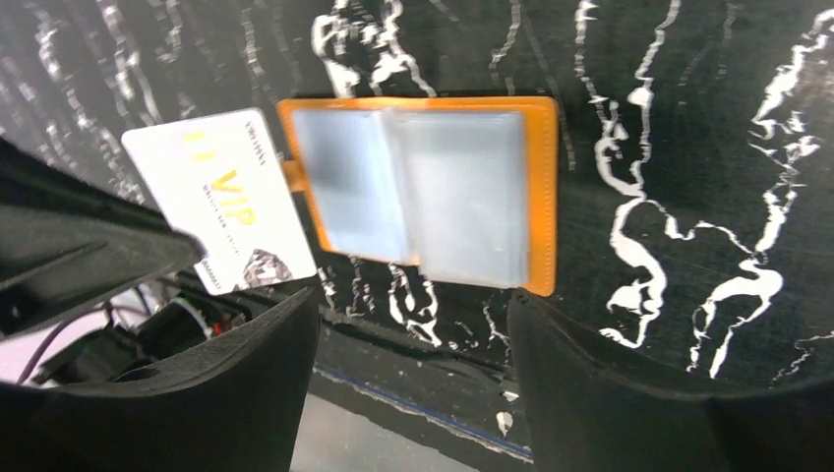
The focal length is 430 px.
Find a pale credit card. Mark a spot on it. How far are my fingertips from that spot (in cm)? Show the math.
Where the fingertips would meet: at (412, 295), depth ≈ 14.9 cm
Pale credit card: at (204, 157), depth ≈ 16.4 cm
Ahead = object depth - fingertip depth = 16.4 - 14.9 = 1.5 cm
Right of the fingertips ≈ -8.1 cm
Down from the fingertips ≈ -5.1 cm
Total distance = √(ahead² + right² + down²) = √(1.5² + (-8.1)² + (-5.1)²) = 9.7 cm
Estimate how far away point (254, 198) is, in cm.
17.7
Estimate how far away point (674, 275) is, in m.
0.188
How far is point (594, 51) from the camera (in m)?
0.157
